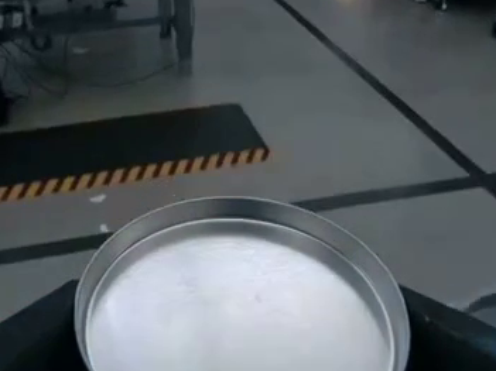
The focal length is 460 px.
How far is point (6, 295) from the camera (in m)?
1.324
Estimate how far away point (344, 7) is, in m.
3.242
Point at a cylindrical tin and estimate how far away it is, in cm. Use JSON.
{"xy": [243, 318], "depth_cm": 9.5}
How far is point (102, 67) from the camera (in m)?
2.448
